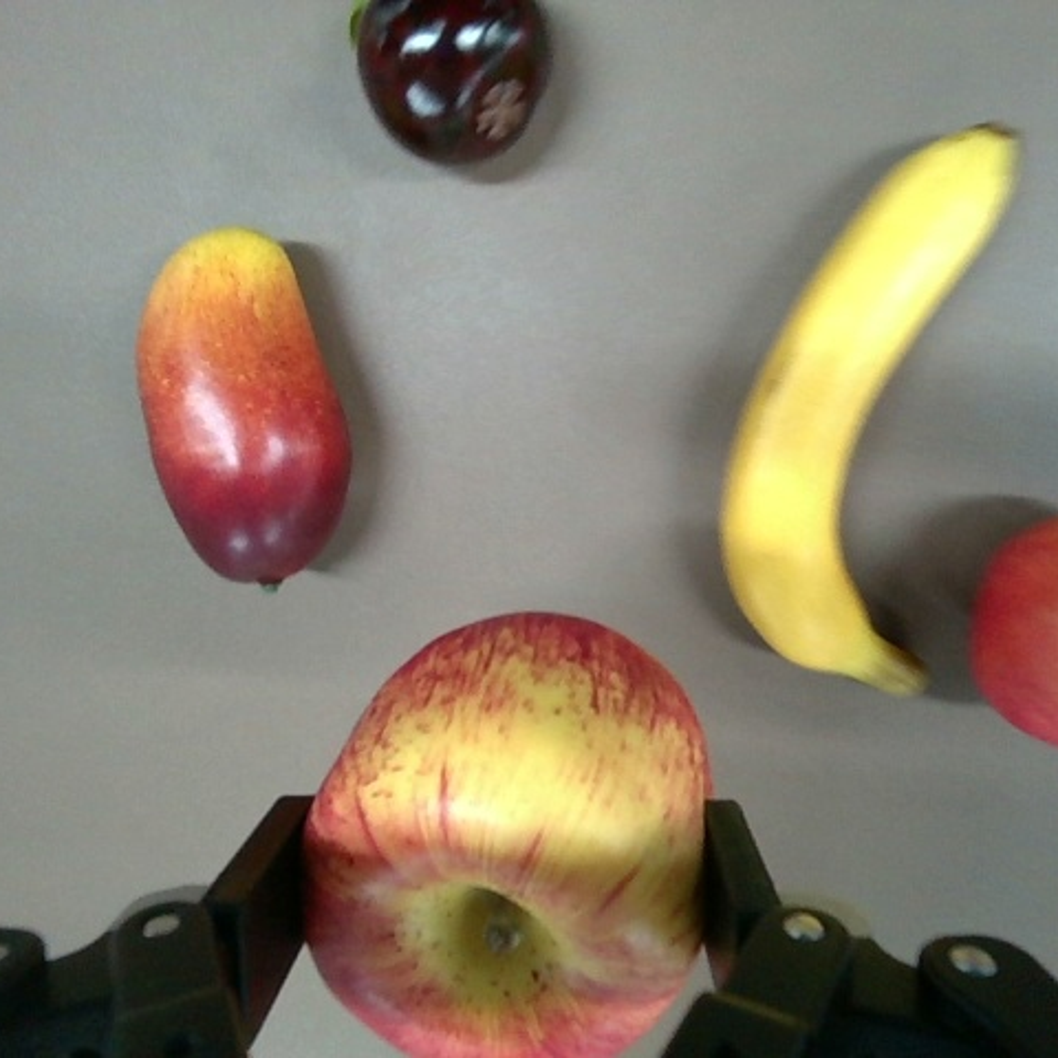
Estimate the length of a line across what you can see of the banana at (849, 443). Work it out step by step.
True size ≈ 16.8 cm
Edges: (810, 667), (899, 161)
Apparent size = √((899 - 810)² + (667 - 161)²) = 514 px
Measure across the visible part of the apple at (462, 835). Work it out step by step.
True size ≈ 6.3 cm
Edges: (305, 835), (702, 835)
Apparent size = 702 - 305 = 397 px
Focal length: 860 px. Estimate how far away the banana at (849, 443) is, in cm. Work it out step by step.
Distance from the camera = focal length × true size / apparent size = 860 × 16.8 / 514 = 28.1 cm
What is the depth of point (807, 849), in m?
0.349
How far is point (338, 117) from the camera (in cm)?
30.2
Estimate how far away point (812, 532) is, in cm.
28.2
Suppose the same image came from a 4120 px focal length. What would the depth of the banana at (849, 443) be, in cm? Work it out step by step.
Distance from the camera = focal length × true size / apparent size = 4120 × 16.8 / 514 = 134.7 cm
